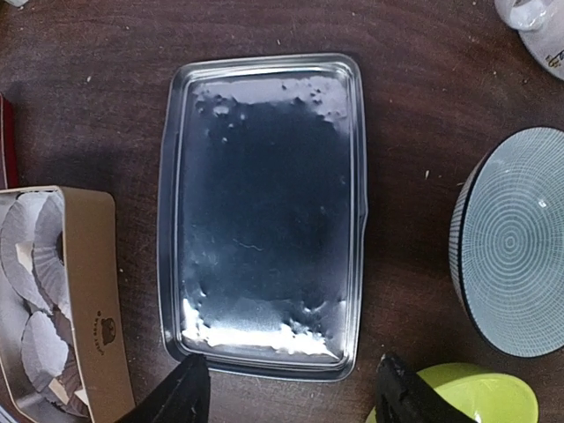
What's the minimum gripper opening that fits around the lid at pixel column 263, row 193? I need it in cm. My estimate is 12.7 cm.
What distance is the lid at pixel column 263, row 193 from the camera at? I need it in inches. 6.9 in from the camera.
